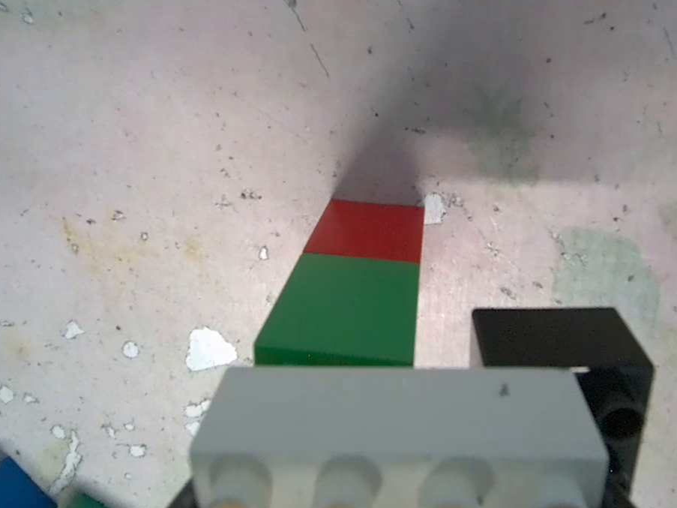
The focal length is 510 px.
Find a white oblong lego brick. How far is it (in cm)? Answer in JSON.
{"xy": [400, 477], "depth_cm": 6.8}
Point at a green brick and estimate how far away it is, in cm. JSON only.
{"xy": [343, 307], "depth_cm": 11.6}
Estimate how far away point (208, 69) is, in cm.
16.1
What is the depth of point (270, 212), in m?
0.17
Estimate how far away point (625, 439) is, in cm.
9.0
